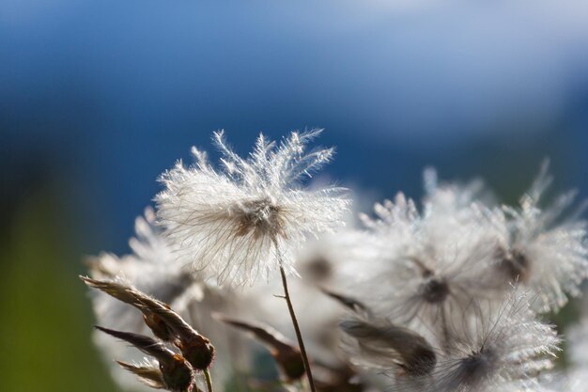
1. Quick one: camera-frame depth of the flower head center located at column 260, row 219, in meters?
About 0.189 m.
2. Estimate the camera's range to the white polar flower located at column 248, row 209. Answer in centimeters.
Its depth is about 18.9 cm.
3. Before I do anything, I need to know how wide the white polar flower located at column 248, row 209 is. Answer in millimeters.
Around 31 mm across.
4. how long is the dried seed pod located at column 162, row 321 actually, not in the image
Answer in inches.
It's about 0.9 in long.
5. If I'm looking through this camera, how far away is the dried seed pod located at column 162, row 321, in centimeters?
It's 17.4 cm away.
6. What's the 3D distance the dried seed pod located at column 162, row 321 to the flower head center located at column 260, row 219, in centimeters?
Close to 2.6 cm.
